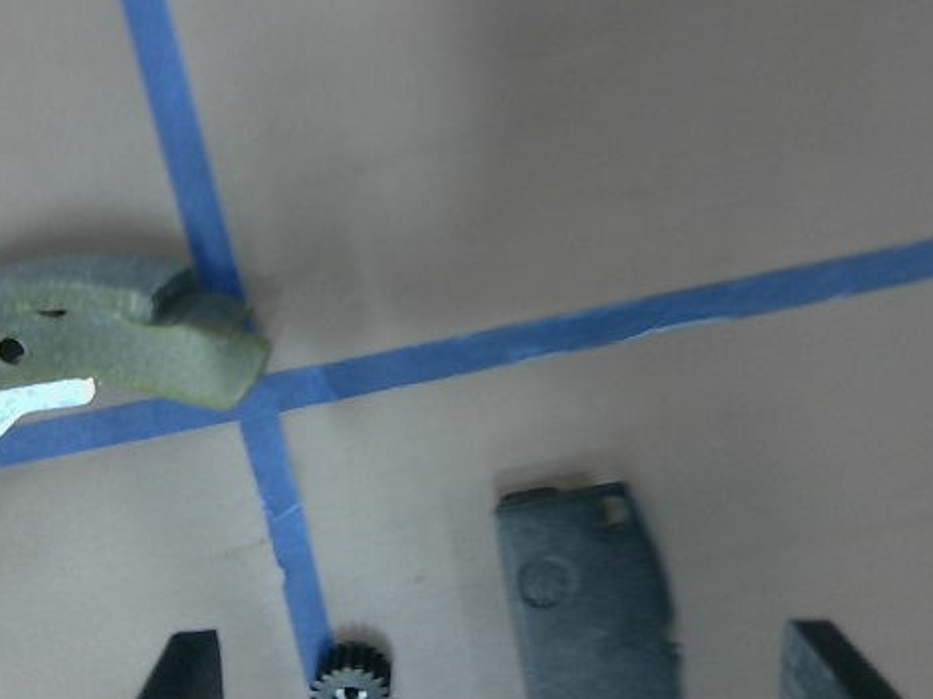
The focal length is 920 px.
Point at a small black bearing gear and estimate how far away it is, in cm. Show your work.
Position in the image: (353, 674)
Edges: (311, 687), (389, 687)
Apparent size = 389 − 311 = 78 px
Physical size ≈ 2.0 cm
Depth = focal length × physical size ÷ apparent size = 920 × 2.0 ÷ 78 = 23.6 cm
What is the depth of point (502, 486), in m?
0.23
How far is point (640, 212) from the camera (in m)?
0.22
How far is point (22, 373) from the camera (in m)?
0.21
